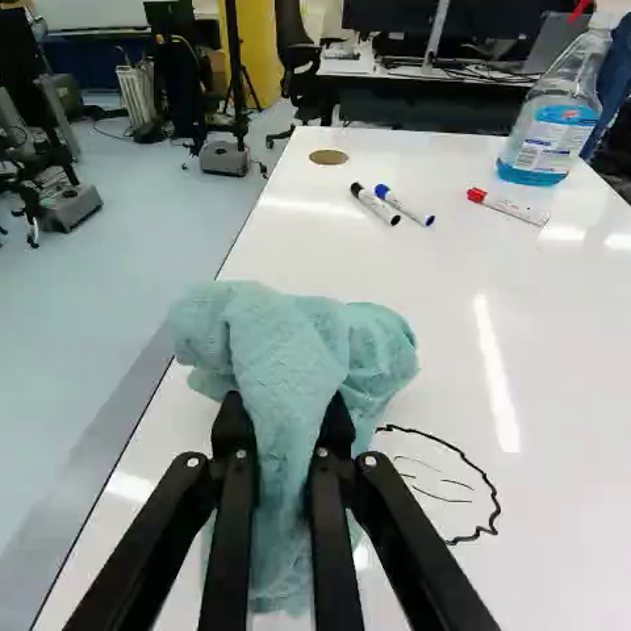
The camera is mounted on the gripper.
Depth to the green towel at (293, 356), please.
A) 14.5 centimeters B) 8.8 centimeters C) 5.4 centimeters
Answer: A
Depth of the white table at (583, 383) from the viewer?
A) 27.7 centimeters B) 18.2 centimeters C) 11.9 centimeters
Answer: A
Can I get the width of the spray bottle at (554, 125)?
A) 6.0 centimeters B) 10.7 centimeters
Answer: B
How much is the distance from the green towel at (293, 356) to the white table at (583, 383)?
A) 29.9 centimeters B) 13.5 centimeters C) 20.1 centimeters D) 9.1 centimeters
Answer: A
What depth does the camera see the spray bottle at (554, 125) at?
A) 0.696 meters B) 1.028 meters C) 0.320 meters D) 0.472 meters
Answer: D
